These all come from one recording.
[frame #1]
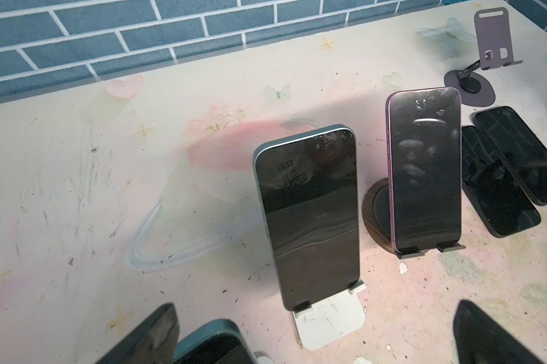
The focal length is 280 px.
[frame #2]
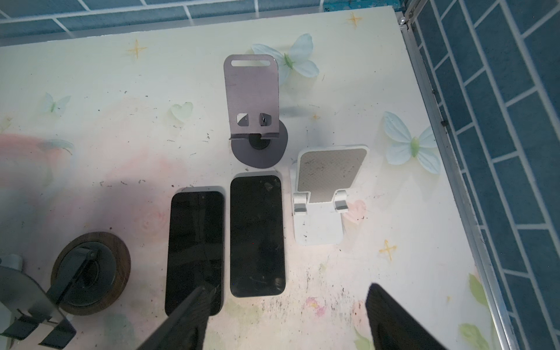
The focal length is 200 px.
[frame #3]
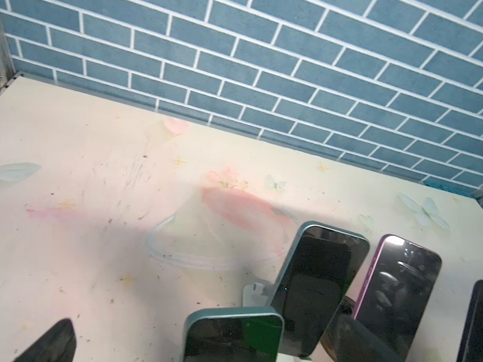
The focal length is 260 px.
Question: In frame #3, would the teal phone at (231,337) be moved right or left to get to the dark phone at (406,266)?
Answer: Right

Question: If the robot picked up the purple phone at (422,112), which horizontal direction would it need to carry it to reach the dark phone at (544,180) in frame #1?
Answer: Right

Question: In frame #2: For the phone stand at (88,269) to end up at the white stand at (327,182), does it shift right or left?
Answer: Right

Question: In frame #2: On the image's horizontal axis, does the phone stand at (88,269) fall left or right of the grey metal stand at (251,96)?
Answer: Left

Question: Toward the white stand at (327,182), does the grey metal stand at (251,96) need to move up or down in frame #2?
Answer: Down

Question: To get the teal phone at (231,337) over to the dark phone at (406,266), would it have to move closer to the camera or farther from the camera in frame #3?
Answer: Farther

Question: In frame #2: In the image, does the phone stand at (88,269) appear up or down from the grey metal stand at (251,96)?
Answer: Down

